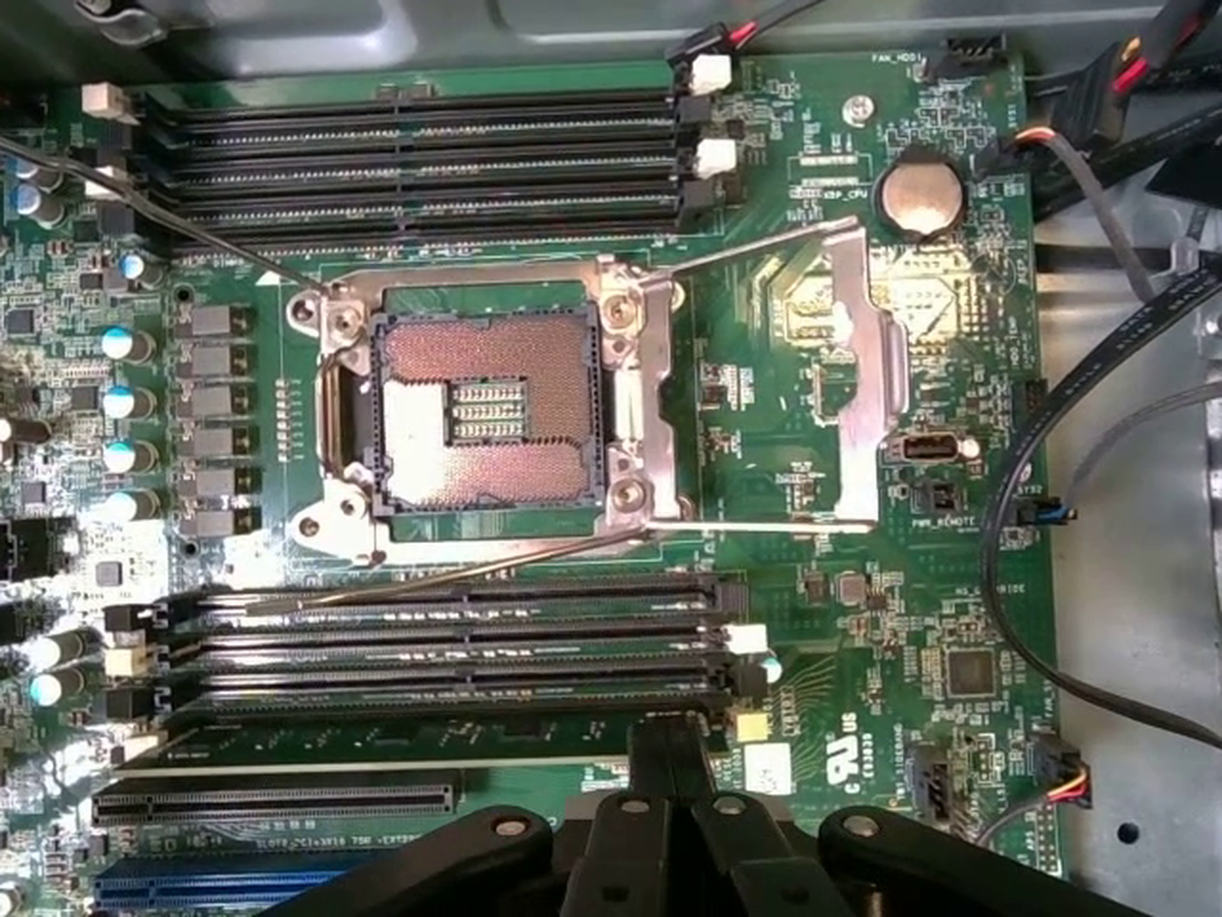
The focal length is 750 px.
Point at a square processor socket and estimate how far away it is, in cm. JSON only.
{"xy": [485, 402], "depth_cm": 19.4}
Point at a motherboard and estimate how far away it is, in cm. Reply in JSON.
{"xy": [684, 344], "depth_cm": 19.5}
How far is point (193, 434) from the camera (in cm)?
19.0
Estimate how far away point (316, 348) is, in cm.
19.6
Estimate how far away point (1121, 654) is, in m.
0.207
